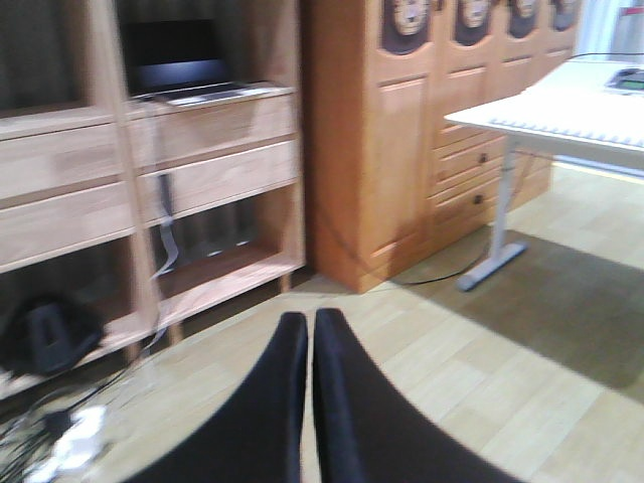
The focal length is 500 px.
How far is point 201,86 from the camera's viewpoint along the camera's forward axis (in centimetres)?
156.5

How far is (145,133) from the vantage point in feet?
4.34

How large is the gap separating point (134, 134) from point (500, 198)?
1.34 meters

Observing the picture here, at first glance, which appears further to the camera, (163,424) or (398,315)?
(398,315)

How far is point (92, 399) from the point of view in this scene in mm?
1405

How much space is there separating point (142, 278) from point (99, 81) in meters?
0.55

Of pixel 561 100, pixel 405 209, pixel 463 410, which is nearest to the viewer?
pixel 463 410

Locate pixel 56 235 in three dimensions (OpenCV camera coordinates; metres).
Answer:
(-0.628, 0.038, 1.251)

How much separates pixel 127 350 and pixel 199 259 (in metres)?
0.47

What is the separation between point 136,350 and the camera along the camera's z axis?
1536 mm

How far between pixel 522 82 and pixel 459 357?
54.03 inches

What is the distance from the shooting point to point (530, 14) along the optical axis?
7.007 feet

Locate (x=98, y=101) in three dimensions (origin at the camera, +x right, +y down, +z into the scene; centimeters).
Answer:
(-55.3, -31.3, 131.4)

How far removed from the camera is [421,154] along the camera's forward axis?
186.9 centimetres

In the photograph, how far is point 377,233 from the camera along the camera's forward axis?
1826mm

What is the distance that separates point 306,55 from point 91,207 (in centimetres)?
86.3

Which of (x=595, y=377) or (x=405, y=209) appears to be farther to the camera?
(x=405, y=209)

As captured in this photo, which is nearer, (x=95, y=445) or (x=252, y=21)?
(x=95, y=445)

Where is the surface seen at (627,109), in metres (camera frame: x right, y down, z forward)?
(0.913, -0.321, 1.445)

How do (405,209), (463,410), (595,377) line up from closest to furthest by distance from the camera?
(463,410) → (595,377) → (405,209)

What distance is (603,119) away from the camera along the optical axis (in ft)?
4.66

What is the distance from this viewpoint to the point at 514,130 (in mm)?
1502

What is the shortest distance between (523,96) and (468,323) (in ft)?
2.58
